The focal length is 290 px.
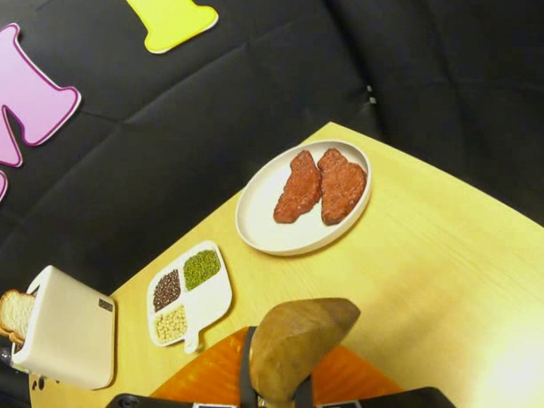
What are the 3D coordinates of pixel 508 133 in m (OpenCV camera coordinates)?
(0.552, -0.186, 0.475)

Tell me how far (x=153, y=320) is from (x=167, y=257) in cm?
14.3

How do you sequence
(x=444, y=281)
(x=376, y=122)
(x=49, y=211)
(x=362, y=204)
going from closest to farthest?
(x=444, y=281), (x=362, y=204), (x=49, y=211), (x=376, y=122)

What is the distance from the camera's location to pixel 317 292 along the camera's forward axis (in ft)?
0.929

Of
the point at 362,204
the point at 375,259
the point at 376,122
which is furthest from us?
the point at 376,122

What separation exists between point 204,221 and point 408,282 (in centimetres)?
36.0

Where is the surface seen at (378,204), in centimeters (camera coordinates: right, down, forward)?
(12.4, 0.1, 31.8)

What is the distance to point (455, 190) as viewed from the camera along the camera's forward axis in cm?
26.8

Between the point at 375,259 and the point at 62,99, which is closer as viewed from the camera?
the point at 375,259

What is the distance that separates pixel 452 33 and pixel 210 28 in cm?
50.7

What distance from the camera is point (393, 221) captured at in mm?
291

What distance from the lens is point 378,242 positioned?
285 mm

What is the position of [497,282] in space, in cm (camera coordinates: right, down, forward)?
(19.7, 7.7, 18.3)

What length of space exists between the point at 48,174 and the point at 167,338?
42.1cm

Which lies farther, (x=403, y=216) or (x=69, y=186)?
(x=69, y=186)

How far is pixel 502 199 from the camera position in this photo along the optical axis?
61.4cm

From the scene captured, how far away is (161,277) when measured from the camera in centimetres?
43.3

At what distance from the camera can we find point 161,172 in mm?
551

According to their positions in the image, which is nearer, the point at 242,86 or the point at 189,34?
the point at 189,34

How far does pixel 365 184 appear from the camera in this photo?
0.322 metres

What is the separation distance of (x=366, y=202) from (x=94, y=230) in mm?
536

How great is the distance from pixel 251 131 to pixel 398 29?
0.443m

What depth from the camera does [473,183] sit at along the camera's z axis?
66.7 centimetres
